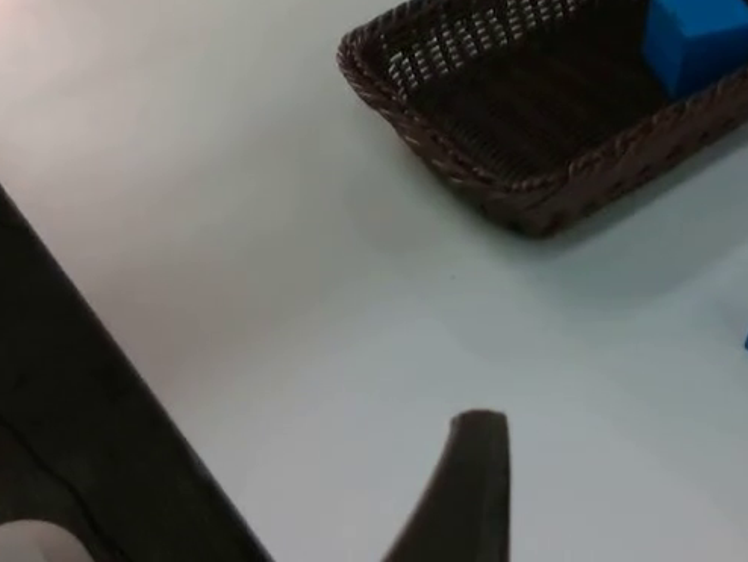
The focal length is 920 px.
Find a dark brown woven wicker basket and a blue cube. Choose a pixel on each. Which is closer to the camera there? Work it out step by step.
Dark brown woven wicker basket: pixel (511, 76), depth ~ 61.7 cm
Blue cube: pixel (701, 35), depth ~ 55.0 cm
Compare the depths: 55.0 < 61.7
Answer: blue cube
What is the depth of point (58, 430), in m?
1.31
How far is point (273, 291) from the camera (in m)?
0.51
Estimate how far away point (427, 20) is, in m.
0.59
